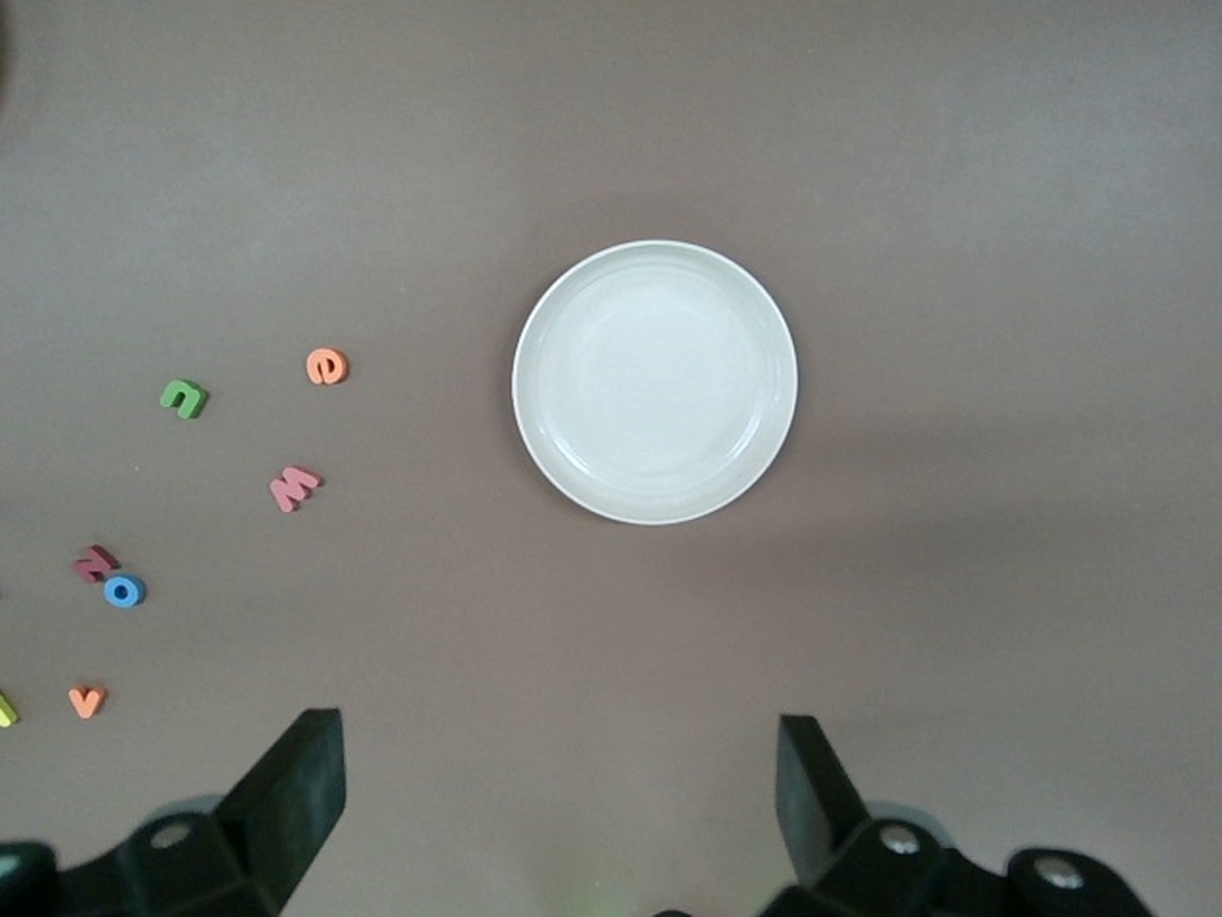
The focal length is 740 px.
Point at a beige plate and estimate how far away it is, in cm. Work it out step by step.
Position in the image: (653, 379)
Endpoints: (512, 383), (797, 383)
Apparent size = 797 - 512 = 285 px
Real size ≈ 19.9 cm
Distance from the camera = focal length * real size / apparent size = 740 * 19.9 / 285 = 51.7 cm
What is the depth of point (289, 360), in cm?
52.7
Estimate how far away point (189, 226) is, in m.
0.505
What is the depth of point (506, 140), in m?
0.499
